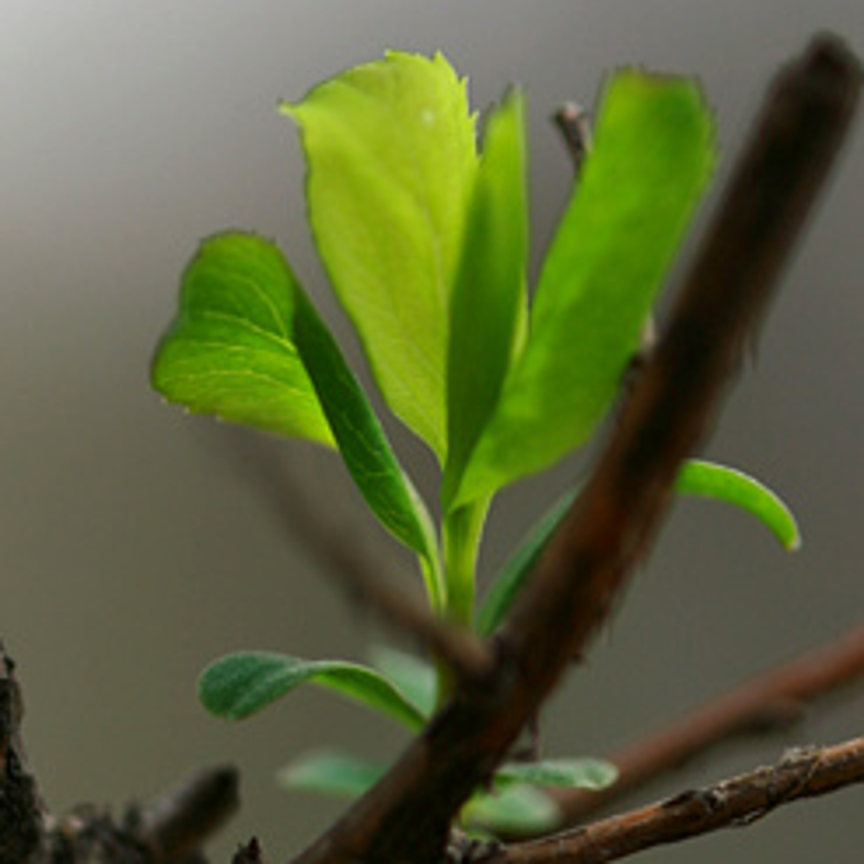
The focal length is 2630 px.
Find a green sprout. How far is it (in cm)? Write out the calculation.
Pixel: (445, 358)
Endpoints: (355, 795), (512, 92)
Size in the image = √((512 − 355)² + (795 − 92)²) = 720 px
Real size ≈ 3.0 cm
Depth = focal length × real size ÷ size in the image = 2630 × 3.0 ÷ 720 = 11.0 cm
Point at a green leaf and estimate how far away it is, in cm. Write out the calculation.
Pixel: (599, 271)
Endpoints: (498, 491), (680, 82)
Size in the image = √((680 − 498)² + (491 − 82)²) = 448 px
Real size ≈ 1.8 cm
Depth = focal length × real size ÷ size in the image = 2630 × 1.8 ÷ 448 = 10.6 cm
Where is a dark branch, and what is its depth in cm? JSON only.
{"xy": [561, 582], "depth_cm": 9.0}
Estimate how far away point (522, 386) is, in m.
0.108
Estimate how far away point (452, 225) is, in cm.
11.1
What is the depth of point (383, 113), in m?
0.109
